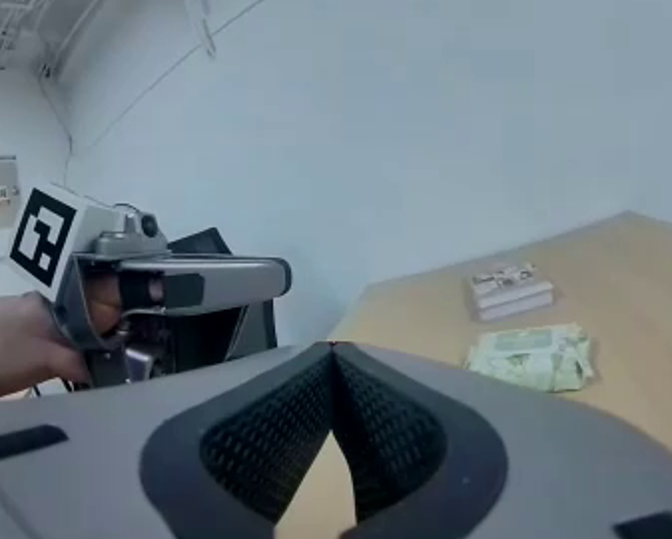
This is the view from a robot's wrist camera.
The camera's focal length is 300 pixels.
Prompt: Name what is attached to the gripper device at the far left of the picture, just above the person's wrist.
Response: A black-and-white square marker

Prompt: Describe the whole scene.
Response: A gripper with dark, textured fingers fills the bottom of the view, facing a tan table with a pale green soft pack and a whitish box-like item on it. On the left, a person's hand holds another grey and black gripper device with a black-and-white marker on it. A plain pale wall fills most of the background.

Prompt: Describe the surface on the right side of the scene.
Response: A light wood-coloured tabletop

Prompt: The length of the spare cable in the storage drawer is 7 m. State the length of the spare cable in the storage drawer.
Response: 7 m

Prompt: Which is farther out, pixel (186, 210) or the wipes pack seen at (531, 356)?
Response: pixel (186, 210)

